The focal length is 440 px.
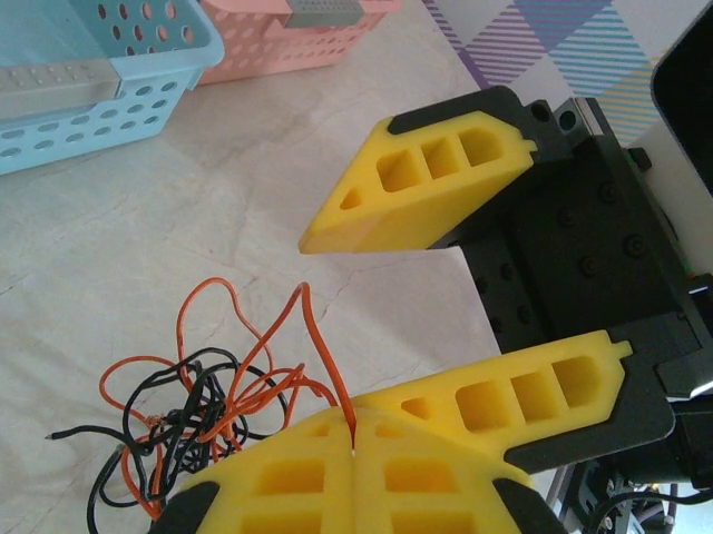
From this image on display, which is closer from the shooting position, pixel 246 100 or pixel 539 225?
pixel 539 225

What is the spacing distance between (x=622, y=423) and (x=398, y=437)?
0.06 meters

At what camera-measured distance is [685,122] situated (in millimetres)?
101

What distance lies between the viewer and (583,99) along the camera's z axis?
133 millimetres

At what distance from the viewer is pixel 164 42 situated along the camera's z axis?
0.24 meters

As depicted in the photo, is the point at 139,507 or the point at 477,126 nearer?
the point at 477,126

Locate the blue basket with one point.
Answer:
[167, 83]

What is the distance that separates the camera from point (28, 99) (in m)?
0.16

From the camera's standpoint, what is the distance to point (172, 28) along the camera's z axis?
23.0 centimetres

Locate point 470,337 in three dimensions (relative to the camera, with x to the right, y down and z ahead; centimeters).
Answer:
(10.5, 6.1, 38.2)

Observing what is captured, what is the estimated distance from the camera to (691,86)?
98mm

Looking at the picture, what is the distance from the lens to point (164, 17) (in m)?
0.23

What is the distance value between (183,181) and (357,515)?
10.04 inches

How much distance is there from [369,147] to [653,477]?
0.45 m

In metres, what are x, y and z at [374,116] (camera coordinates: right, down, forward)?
(0.024, -0.148, 0.424)

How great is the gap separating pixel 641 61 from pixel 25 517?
0.72 metres

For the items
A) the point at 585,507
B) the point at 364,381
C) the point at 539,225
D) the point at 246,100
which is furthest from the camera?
the point at 585,507

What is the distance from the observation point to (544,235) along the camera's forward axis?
13.9 centimetres
